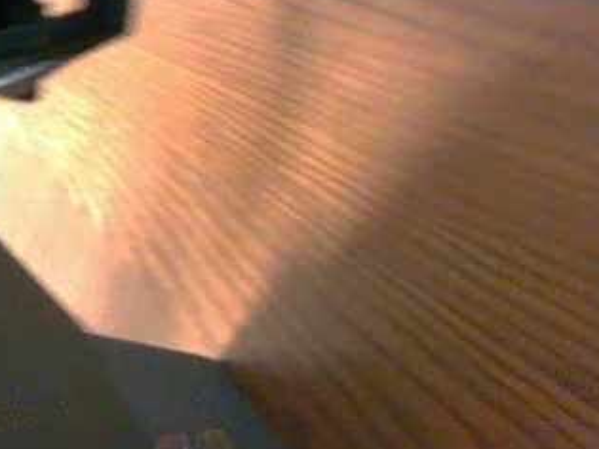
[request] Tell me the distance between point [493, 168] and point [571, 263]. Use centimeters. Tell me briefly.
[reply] Roughly 4.8 centimeters in a straight line.
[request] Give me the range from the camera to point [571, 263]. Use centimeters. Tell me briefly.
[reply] 22.6 centimeters, roughly.
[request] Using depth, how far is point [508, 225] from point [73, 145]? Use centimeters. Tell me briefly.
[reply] About 43.2 centimeters, straight-line.
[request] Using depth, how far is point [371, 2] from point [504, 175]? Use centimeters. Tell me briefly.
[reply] Estimated: 12.7 centimeters.
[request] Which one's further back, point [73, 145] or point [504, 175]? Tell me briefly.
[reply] Probably point [73, 145].
